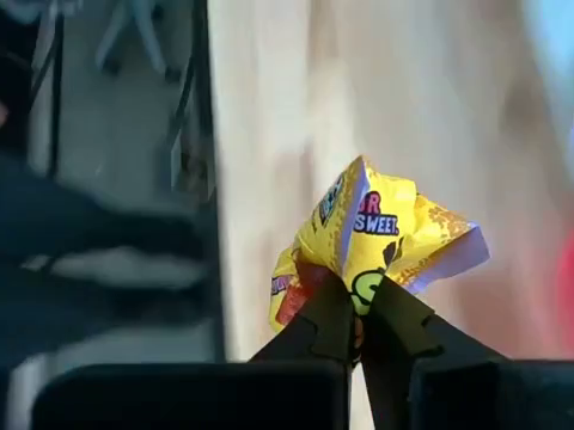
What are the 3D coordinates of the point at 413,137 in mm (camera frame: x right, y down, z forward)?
(96, -58, 286)

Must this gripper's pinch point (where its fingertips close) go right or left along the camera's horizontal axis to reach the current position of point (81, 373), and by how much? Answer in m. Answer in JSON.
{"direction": "left", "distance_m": 0.039}

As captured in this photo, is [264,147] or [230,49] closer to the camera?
[264,147]

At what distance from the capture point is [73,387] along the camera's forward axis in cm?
3.7

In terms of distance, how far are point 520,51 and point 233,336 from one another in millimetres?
310

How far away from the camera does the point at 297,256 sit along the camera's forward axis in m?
0.12

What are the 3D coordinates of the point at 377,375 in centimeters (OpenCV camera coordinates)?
(1.8, 3.3, 7.7)

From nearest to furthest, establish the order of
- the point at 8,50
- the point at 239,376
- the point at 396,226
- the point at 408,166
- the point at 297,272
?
1. the point at 239,376
2. the point at 396,226
3. the point at 297,272
4. the point at 408,166
5. the point at 8,50

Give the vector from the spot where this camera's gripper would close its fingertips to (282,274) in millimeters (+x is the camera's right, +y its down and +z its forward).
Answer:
(-21, 0, 14)

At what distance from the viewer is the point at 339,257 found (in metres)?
0.09

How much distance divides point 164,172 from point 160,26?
0.68 m

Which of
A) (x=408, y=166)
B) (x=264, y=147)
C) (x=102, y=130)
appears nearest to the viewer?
(x=408, y=166)

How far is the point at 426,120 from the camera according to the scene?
0.28 meters

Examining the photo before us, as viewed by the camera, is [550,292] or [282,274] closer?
[282,274]

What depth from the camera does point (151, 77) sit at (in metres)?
1.71

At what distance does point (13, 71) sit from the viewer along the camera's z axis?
2004 mm

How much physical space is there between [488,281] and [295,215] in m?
0.15

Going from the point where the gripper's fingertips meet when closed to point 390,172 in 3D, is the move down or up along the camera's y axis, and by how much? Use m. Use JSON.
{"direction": "up", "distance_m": 0.051}

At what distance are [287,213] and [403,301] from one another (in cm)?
24.9

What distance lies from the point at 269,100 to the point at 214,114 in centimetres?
6.1

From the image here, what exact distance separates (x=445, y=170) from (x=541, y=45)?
0.11 m

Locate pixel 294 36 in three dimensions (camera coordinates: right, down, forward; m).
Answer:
(0.008, -0.164, 0.354)

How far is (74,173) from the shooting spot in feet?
6.02

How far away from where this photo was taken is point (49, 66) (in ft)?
6.85

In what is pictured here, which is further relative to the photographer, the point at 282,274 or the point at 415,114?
the point at 415,114

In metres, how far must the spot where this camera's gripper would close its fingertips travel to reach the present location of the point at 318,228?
0.02

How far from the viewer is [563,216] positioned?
9.06 inches
